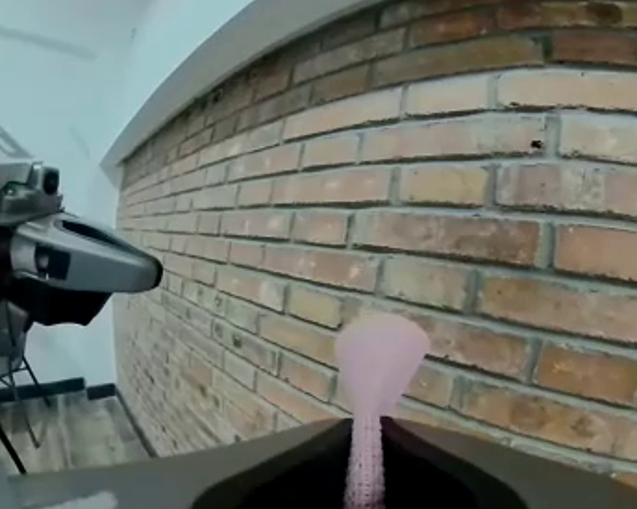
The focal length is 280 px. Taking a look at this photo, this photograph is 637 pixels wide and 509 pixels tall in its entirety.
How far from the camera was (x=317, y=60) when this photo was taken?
0.47 m

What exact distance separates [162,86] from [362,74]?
1.868ft

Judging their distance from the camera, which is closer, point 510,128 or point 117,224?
point 510,128

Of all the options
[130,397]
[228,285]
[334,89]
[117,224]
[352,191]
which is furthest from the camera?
[117,224]

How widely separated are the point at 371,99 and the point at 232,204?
1.177 ft

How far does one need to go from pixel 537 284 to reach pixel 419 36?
37.1 centimetres

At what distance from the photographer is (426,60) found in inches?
12.76

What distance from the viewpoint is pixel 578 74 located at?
19.7 centimetres

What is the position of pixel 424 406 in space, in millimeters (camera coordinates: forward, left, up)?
(285, -123, -181)

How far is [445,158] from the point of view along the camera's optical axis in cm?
30.2

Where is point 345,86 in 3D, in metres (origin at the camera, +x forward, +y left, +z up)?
(0.415, -0.035, 0.268)

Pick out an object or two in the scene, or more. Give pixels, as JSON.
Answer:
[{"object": "cloth", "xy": [376, 367]}]

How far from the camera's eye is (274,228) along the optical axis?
0.49m

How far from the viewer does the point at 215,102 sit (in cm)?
72.8

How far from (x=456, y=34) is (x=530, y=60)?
11.0 cm

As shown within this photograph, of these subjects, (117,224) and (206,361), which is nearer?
(206,361)

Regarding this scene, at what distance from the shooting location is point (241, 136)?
60.8 centimetres

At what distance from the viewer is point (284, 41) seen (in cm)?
50.8
